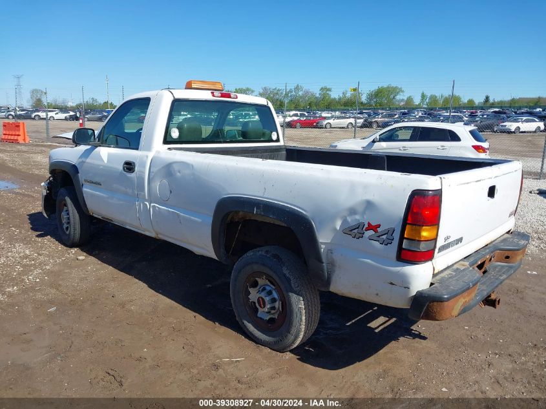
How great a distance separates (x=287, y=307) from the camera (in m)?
3.28

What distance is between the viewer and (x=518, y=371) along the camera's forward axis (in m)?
3.27

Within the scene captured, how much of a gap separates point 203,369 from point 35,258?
332cm

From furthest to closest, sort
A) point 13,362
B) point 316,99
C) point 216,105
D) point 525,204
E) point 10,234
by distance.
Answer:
point 316,99 > point 525,204 > point 10,234 > point 216,105 > point 13,362

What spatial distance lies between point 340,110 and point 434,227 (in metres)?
45.0

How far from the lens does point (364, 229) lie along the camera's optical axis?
2789mm

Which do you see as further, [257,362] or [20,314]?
[20,314]

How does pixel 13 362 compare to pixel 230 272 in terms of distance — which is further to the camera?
pixel 230 272

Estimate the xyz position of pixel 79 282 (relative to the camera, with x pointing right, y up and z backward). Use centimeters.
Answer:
(-209, -84, -482)

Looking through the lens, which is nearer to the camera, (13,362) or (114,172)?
(13,362)

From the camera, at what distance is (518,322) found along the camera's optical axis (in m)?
4.00

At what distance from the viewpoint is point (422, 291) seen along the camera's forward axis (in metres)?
2.70

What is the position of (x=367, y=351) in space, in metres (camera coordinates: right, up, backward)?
(0.76, -1.17, -3.55)

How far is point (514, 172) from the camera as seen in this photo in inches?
144

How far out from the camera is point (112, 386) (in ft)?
10.0

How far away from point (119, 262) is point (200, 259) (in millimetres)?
974

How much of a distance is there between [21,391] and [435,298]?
2756 millimetres

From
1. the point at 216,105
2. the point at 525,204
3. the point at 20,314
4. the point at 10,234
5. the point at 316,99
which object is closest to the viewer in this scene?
the point at 20,314

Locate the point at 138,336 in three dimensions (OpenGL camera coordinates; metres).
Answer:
(-1.12, -1.10, -3.72)

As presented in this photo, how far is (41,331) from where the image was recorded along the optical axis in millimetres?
3766

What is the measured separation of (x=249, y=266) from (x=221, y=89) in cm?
249

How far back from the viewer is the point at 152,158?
4230mm

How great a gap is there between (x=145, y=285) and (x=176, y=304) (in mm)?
613
